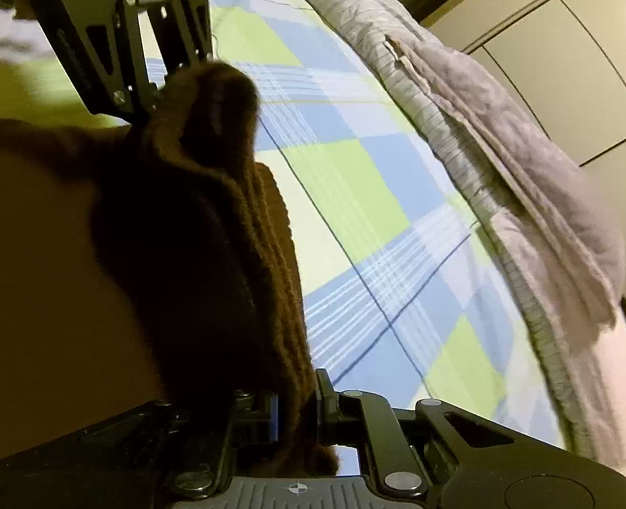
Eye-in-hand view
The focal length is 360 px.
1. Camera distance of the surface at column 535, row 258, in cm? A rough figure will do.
approx. 56 centimetres
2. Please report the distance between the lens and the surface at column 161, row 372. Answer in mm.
approx. 143 millimetres
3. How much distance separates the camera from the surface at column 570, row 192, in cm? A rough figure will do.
approx. 51 centimetres
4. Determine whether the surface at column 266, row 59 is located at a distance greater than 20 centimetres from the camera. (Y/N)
Y
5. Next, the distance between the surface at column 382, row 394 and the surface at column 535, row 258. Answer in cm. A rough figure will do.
approx. 47 centimetres
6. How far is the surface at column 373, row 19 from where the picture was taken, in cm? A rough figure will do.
approx. 60 centimetres
